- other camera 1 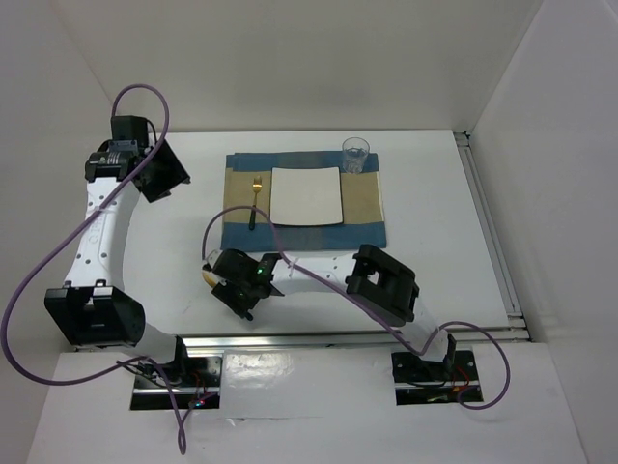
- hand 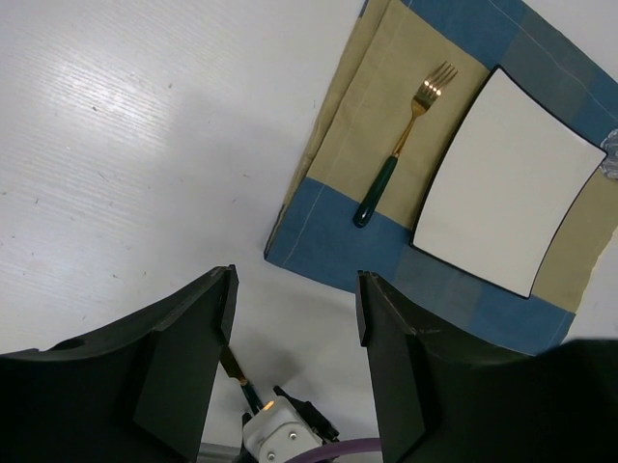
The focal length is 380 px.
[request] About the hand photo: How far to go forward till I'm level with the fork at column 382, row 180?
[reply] approximately 21.9 centimetres
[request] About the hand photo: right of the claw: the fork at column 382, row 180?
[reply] yep
